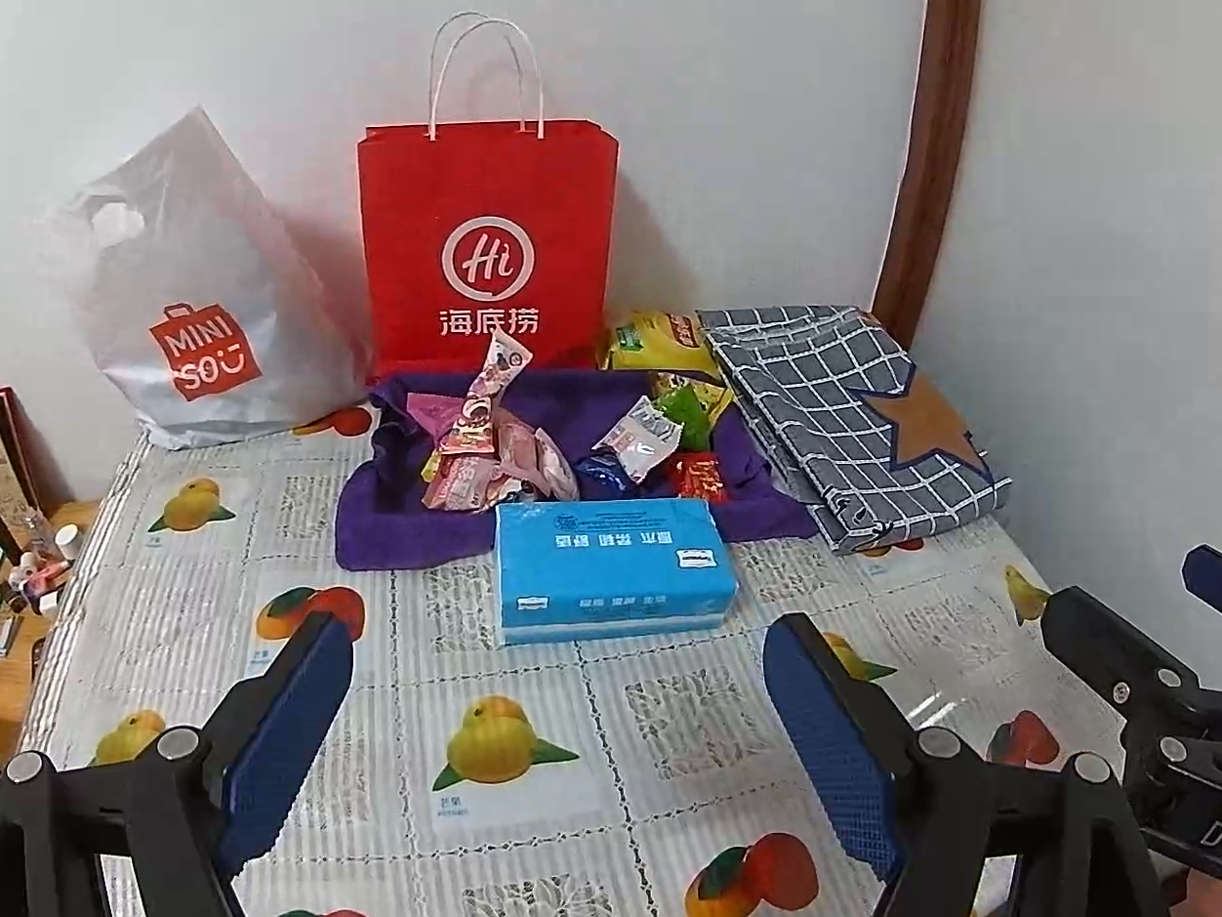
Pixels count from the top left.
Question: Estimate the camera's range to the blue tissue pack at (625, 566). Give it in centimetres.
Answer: About 38 centimetres from the camera.

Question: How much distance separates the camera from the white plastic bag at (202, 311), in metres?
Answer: Looks like 0.44 metres.

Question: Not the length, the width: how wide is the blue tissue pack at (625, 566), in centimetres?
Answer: Somewhere near 9 centimetres.

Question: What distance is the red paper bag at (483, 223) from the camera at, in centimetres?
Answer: Roughly 50 centimetres from the viewpoint.

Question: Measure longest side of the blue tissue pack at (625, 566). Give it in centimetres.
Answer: Around 15 centimetres, longest side.

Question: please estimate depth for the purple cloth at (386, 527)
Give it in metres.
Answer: Looks like 0.43 metres.

